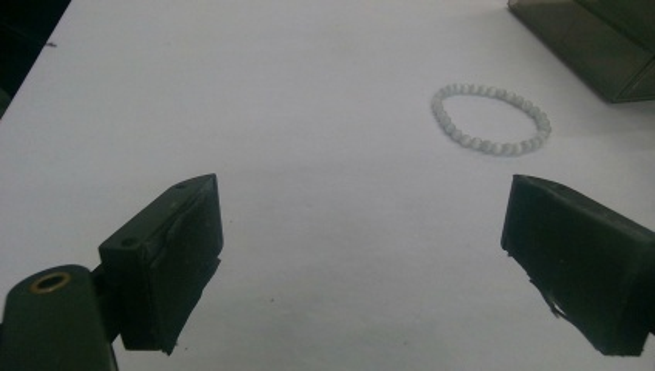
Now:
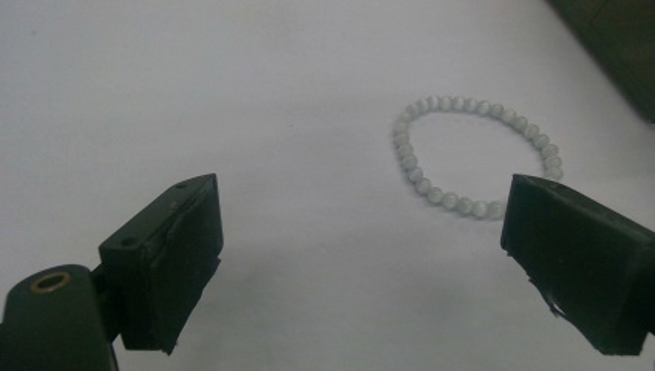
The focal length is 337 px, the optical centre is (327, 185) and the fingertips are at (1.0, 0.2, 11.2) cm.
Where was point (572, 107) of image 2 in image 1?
[554, 93]
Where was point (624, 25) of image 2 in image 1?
[584, 41]
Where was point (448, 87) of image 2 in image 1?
[467, 78]
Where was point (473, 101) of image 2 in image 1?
[485, 87]
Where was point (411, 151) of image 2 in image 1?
[446, 115]
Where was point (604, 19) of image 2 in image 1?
[571, 40]
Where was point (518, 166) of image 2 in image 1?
[520, 126]
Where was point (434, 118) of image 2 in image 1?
[458, 98]
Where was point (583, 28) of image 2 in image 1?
[556, 45]
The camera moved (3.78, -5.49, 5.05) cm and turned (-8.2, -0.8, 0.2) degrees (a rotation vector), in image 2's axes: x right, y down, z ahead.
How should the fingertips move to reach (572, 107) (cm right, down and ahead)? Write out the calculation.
Same point in image 1: (554, 93)
Lens distortion: small
Without the rotation = (554, 93) rotated by (8.2, 0.8, -0.2) degrees = (573, 37)
Shift in y = 37 − 107 = -70 px
Pixels from centre = 37 − 185 = -148 px
Depth = (focal length × move down − pixels from centre × move ahead) / shift = (337 × (-5.49) − (-148) × 5.05) / (-70) = (-1850.13 − (-747.4)) / (-70) = -1102.73 / (-70) = 15.8 cm
Right of the camera ≈ 11.7 cm
Down from the camera ≈ -3.7 cm
Offset = (right, down, depth) − fingertips = (11.7, -3.7, 15.8) − (1.0, 0.2, 11.2) = (10.7, -3.9, 4.6) cm
Between the fingers? no
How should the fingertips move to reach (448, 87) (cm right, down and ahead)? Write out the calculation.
Same point in image 1: (467, 78)
Lens distortion: small
Without the rotation = (467, 78) rotated by (8.2, 0.8, -0.2) degrees = (481, 21)
Shift in y = 21 − 87 = -66 px
Pixels from centre = 21 − 185 = -164 px
Depth = (focal length × move down − pixels from centre × move ahead) / shift = (337 × (-5.49) − (-164) × 5.05) / (-66) = (-1850.13 − (-828.2)) / (-66) = -1021.93 / (-66) = 15.5 cm
Right of the camera = (x − centre x) × depth / focal length = (448 − 327) × 15.5 / 337 = 5.6 cm
Down from the camera = (y − centre y) × depth / focal length = (87 − 185) × 15.5 / 337 = -4.5 cm
Offset = (right, down, depth) − fingertips = (5.6, -4.5, 15.5) − (1.0, 0.2, 11.2) = (4.6, -4.7, 4.3) cm
Between the fingers? no
